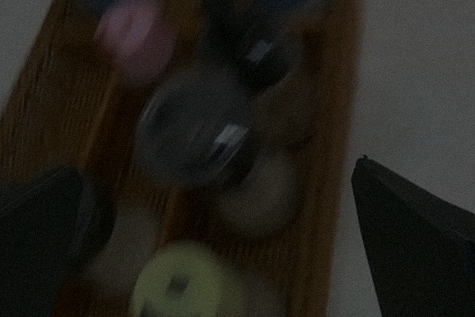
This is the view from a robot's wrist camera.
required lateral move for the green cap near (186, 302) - Left
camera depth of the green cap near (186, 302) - 227 millimeters
